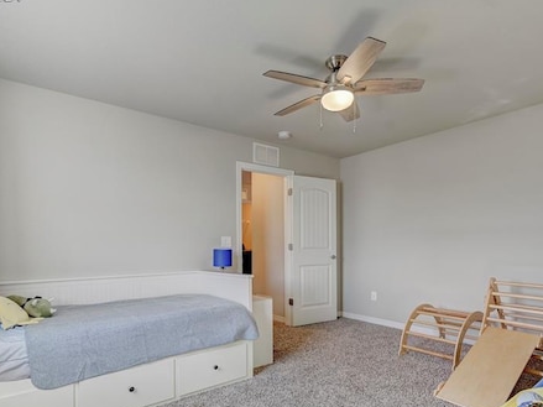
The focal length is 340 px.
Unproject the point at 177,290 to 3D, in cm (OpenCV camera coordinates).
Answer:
(-95, 88, 337)

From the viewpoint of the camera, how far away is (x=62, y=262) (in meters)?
2.82

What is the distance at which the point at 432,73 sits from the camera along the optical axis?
264 cm

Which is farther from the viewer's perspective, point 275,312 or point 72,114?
point 275,312

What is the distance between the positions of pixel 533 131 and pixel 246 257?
12.5 ft

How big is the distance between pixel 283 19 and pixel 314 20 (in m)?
0.17

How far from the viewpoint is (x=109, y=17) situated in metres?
1.96

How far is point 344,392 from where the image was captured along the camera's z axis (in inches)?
97.0

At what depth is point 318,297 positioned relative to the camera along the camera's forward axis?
15.2 feet

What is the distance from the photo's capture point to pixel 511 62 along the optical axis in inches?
97.8

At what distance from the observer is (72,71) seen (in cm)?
255

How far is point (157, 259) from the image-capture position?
3347mm

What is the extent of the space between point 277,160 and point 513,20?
282cm

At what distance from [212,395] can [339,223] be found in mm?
3249

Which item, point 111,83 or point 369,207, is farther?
point 369,207

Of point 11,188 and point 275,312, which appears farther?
point 275,312

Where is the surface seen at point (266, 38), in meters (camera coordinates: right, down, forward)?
(-0.03, -1.01, 2.18)

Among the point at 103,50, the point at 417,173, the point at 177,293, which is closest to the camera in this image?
the point at 103,50

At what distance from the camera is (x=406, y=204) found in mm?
4375

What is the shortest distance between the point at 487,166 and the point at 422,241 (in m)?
1.09

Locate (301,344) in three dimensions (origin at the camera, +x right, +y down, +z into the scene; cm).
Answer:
(32, 153, 361)

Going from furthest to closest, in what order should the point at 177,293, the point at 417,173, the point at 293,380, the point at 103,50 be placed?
the point at 417,173, the point at 177,293, the point at 293,380, the point at 103,50

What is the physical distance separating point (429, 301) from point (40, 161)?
4.24 metres
